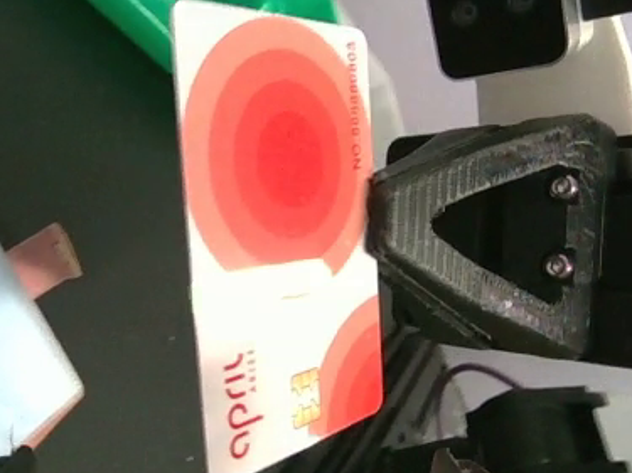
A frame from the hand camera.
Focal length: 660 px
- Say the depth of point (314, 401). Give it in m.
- 0.135 m from the camera.
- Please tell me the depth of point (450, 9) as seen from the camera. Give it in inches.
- 8.6 in from the camera.
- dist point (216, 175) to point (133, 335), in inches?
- 8.1 in
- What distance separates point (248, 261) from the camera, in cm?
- Estimated at 12.2 cm.
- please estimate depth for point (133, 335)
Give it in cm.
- About 30.2 cm from the camera.
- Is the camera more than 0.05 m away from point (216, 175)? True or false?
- True.
